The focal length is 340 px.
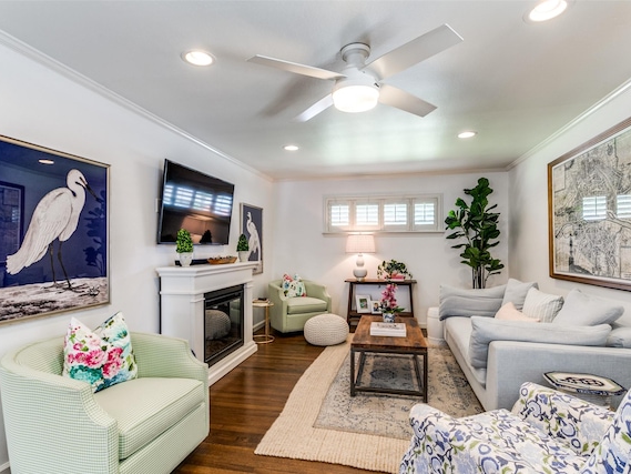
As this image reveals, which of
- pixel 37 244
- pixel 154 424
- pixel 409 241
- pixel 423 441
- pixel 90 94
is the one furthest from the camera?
pixel 409 241

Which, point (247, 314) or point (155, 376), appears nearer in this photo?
point (155, 376)

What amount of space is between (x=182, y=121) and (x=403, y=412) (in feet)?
10.0

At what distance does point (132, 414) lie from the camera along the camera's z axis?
67.0 inches

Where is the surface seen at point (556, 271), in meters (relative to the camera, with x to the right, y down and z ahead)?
(2.40, 0.34, 3.38)

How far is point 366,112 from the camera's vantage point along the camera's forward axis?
2.86 m

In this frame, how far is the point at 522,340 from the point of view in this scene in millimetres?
2088

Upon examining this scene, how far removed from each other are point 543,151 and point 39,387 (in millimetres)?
4632

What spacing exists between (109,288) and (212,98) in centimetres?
160

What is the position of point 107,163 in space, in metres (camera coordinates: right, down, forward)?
(-1.53, -0.54, 2.56)

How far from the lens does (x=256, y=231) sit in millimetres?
5197

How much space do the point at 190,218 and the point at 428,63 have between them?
8.20 feet

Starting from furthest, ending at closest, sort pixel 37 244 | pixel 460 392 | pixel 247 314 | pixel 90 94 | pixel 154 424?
pixel 247 314, pixel 460 392, pixel 90 94, pixel 37 244, pixel 154 424

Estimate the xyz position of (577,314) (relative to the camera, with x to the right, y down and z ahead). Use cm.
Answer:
(182, 54, 236)

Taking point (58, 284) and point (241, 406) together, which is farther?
point (241, 406)

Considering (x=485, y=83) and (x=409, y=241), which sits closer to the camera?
(x=485, y=83)

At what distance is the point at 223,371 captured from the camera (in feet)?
11.1

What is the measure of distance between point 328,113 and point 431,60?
3.33ft

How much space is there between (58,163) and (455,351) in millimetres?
3638

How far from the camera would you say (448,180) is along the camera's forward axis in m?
5.27

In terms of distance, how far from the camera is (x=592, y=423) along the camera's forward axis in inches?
54.4

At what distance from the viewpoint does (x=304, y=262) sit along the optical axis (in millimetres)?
5797

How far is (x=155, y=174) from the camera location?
308 centimetres
